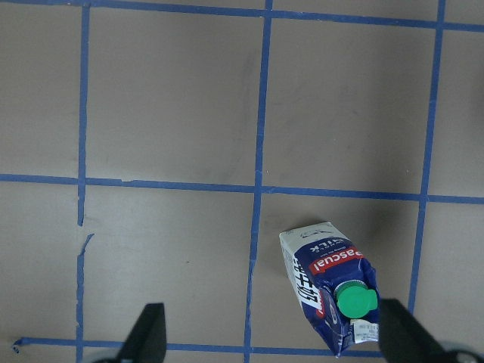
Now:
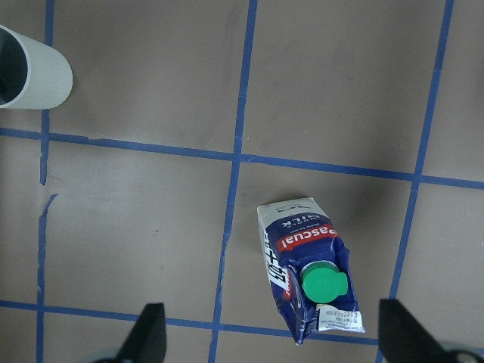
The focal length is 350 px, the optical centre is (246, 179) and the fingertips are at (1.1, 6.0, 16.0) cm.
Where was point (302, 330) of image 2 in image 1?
[340, 344]
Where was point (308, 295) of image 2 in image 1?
[343, 312]
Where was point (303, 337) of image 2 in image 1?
[341, 350]
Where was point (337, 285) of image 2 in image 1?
[368, 301]
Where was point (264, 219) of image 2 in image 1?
[290, 245]
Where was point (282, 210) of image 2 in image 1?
[306, 236]
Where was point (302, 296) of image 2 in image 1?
[338, 312]
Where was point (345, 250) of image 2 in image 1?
[371, 269]
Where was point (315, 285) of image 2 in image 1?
[349, 302]
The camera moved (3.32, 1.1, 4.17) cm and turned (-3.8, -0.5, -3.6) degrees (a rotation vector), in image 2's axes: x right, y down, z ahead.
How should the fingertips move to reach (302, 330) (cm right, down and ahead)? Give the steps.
In image 1: (340, 344)
Lens distortion: small
With the camera's turn undone = (340, 344) rotated by (3.8, 0.5, 3.6) degrees = (331, 322)
Shift in x = 331 − 302 = 29 px
Pixels from centre = 331 − 246 = 85 px
Depth = (focal length × move right − pixels from centre × move ahead) ÷ shift = (350 × 3.32 − 85 × 4.17) ÷ 29 = (1162 − 354.45) ÷ 29 = 807.55 ÷ 29 = 27.8 cm
Right of the camera = (x − centre x) × depth ÷ focal length = (302 − 246) × 27.8 ÷ 350 = 4.4 cm
Down from the camera = (y − centre y) × depth ÷ focal length = (330 − 179) × 27.8 ÷ 350 = 12.0 cm
From the fingertips = (right, down, depth) − fingertips = (4.4, 12.0, 27.8) − (1.1, 6.0, 16.0) = (3.3, 6.0, 11.8) cm
Between the fingers? no
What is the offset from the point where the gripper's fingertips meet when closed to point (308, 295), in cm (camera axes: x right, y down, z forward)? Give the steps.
In image 1: (343, 312)
Lens distortion: small
With the camera's turn undone = (343, 312) rotated by (3.8, 0.5, 3.6) degrees = (336, 292)
Shift in x = 336 − 308 = 28 px
Pixels from centre = 336 − 246 = 90 px
Depth = (focal length × move right − pixels from centre × move ahead) ÷ shift = (350 × 3.32 − 90 × 4.17) ÷ 28 = (1162 − 375.3) ÷ 28 = 786.7 ÷ 28 = 28.1 cm
Right of the camera = (x − centre x) × depth ÷ focal length = (308 − 246) × 28.1 ÷ 350 = 5.0 cm
Down from the camera = (y − centre y) × depth ÷ focal length = (295 − 179) × 28.1 ÷ 350 = 9.3 cm
From the fingertips = (right, down, depth) − fingertips = (5.0, 9.3, 28.1) − (1.1, 6.0, 16.0) = (3.9, 3.3, 12.1) cm
Between the fingers? no
